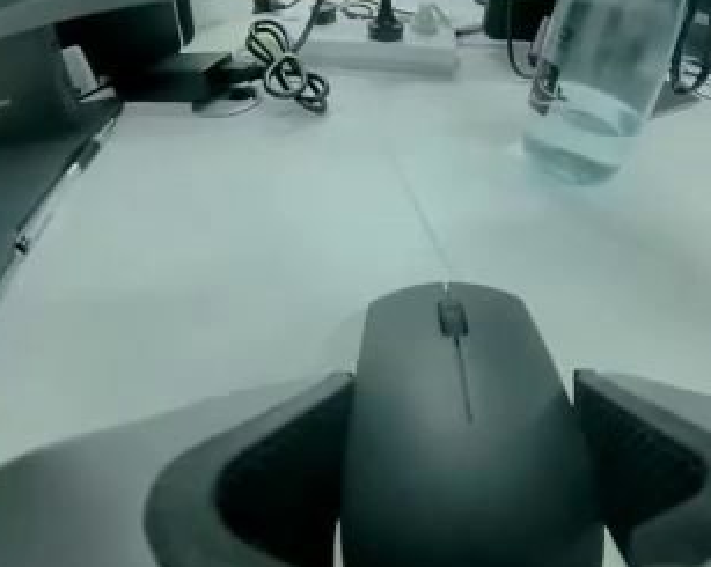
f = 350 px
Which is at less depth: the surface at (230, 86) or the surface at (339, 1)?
The surface at (230, 86)
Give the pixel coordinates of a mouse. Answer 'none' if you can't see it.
(471, 489)
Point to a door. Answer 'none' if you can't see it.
none
